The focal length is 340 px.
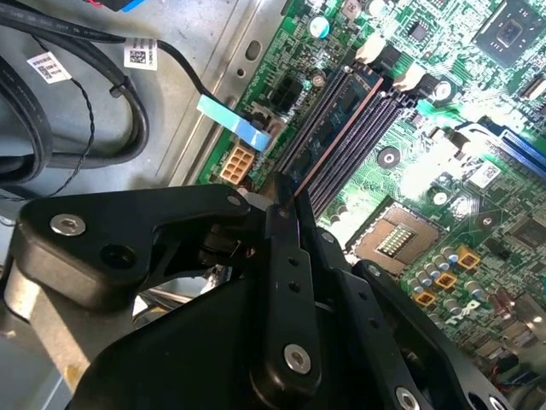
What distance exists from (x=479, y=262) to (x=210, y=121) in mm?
183

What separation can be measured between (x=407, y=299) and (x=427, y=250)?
0.343 ft

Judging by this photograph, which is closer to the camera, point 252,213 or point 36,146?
point 252,213

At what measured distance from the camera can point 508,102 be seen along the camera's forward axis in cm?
16.0

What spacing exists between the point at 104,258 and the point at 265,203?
7.2cm

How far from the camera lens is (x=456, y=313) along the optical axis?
221mm

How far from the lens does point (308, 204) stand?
14.4 cm

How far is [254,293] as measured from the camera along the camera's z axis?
0.085 m

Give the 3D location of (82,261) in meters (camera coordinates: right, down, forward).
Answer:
(-0.036, 0.011, 0.063)

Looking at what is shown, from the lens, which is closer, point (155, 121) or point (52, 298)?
point (52, 298)

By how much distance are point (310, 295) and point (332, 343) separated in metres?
0.012

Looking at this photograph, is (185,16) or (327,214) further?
(327,214)

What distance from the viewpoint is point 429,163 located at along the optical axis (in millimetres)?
176

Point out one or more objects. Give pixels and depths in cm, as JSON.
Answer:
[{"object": "ram", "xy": [342, 111], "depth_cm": 15.6}]

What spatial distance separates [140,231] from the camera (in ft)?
0.254

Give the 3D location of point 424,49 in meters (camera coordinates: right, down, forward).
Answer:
(0.067, -0.068, 0.148)

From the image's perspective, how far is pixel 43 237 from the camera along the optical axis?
6.3cm

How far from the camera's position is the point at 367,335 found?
0.076 m
